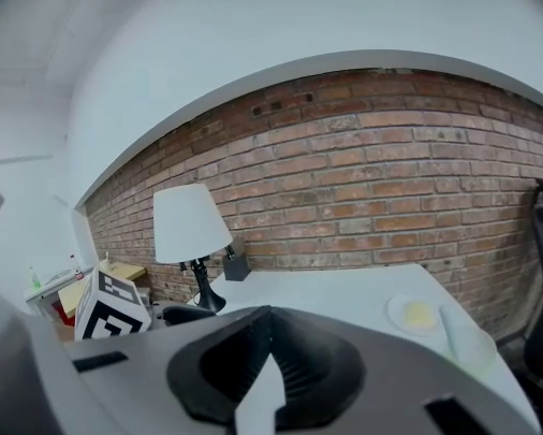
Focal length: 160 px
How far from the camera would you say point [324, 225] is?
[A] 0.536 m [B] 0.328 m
A

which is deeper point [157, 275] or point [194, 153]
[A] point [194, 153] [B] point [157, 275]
B

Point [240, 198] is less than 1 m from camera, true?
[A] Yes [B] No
A

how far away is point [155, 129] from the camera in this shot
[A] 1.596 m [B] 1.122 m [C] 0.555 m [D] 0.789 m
C

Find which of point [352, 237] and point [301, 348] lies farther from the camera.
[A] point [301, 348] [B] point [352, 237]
B

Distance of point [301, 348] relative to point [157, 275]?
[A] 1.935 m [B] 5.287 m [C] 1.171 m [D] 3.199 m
C

